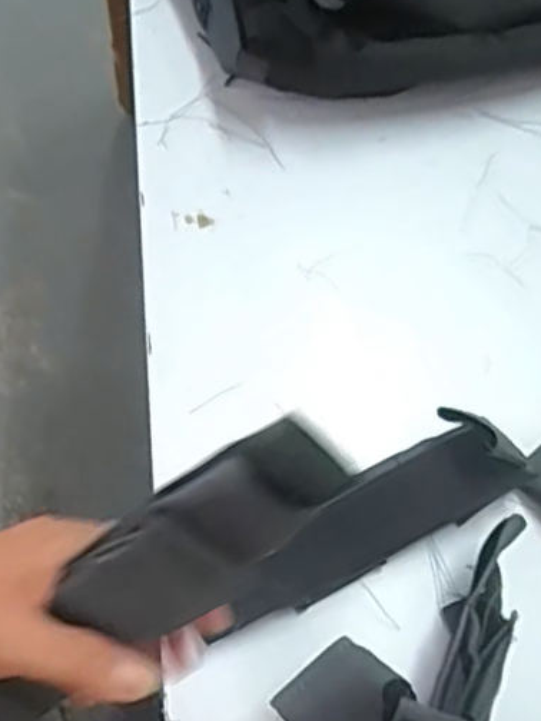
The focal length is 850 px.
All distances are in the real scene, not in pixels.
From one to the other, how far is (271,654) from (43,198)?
4.404ft

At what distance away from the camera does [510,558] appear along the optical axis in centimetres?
44.6

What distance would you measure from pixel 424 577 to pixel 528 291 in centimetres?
20.3

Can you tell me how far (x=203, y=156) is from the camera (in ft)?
1.924

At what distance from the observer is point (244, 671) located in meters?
0.406

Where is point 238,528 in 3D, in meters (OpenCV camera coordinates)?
(-0.011, 0.055, 0.272)

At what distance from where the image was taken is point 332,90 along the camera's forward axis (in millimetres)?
587

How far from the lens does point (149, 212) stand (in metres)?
0.554

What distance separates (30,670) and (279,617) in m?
0.182

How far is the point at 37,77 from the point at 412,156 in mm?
1405

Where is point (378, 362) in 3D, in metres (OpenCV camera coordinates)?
(0.063, 0.003, 0.518)

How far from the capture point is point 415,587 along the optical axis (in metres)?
0.439

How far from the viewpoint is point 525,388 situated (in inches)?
20.23

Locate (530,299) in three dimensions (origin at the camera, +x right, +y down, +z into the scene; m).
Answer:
(0.157, -0.035, 0.545)

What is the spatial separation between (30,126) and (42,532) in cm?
156.3

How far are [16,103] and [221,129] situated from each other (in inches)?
51.55

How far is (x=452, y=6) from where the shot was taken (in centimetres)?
59.1

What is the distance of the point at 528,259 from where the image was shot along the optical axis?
562 millimetres
